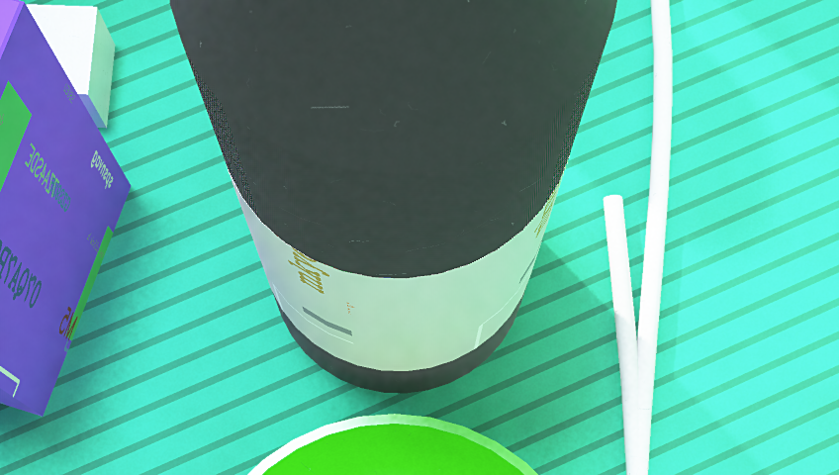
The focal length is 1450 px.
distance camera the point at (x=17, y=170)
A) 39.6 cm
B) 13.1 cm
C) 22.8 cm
A

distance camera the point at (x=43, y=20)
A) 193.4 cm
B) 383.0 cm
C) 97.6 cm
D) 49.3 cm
D

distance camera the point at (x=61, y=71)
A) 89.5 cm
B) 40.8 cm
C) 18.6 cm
B

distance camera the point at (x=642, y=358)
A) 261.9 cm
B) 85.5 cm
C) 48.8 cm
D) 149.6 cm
C

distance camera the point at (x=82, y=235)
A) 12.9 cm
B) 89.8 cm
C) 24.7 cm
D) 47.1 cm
D

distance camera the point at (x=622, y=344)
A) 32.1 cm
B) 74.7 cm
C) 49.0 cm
C

